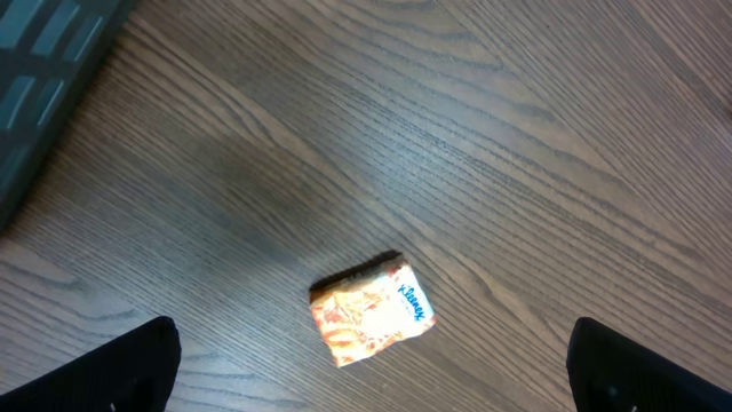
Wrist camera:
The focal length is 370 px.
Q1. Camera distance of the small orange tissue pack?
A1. 0.247 m

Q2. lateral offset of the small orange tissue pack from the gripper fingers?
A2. 0.003 m right

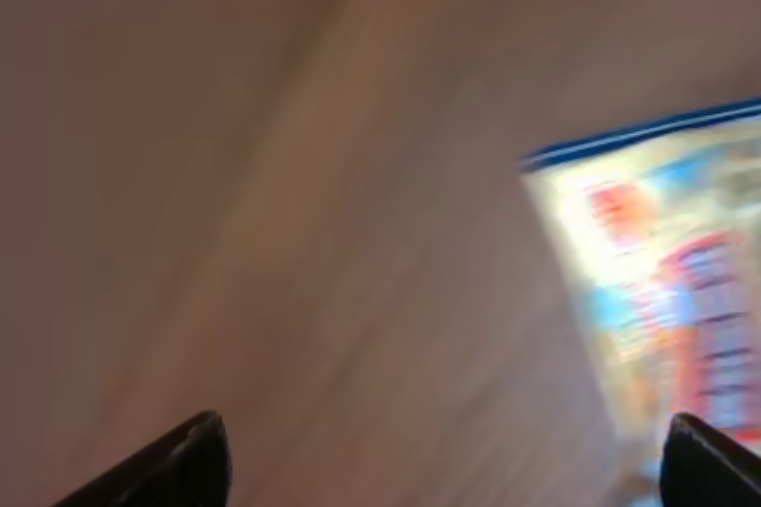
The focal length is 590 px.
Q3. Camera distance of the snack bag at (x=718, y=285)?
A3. 0.269 m

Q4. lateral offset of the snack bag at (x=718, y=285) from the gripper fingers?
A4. 0.127 m right

